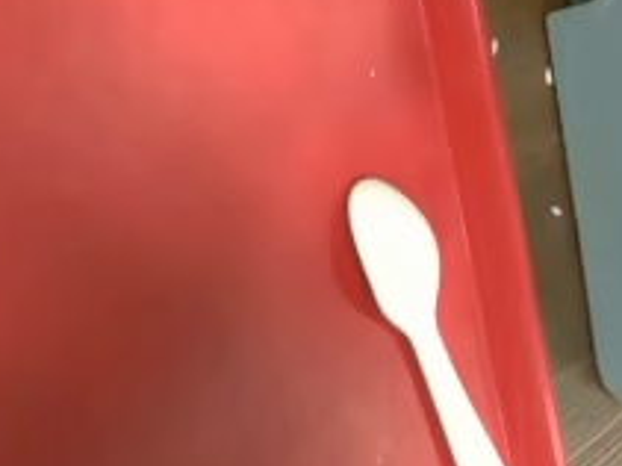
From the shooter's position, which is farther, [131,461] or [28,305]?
[131,461]

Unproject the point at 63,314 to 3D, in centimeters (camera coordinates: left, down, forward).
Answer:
(6.3, 2.0, 23.7)

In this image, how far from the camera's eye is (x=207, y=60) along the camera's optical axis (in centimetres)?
26.7

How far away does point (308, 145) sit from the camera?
295 millimetres

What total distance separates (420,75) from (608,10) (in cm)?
8.9

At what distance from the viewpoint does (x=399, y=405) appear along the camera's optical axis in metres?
0.327

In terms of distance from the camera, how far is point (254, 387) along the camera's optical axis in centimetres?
28.2

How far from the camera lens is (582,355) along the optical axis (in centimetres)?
40.9

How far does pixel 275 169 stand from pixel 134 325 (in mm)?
66

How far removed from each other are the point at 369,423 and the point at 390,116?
10.0 centimetres

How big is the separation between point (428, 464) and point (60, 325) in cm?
15.3

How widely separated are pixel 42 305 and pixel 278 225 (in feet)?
0.264

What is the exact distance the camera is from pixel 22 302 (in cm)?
22.9

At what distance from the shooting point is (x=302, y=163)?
0.293 meters

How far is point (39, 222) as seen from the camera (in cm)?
23.2

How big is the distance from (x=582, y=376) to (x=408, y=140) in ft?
0.474

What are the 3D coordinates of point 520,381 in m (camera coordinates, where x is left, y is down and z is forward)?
(-0.074, 0.053, 0.362)

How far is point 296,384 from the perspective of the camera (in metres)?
0.293

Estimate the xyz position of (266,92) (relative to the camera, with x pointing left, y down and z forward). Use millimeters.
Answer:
(14, -42, 283)
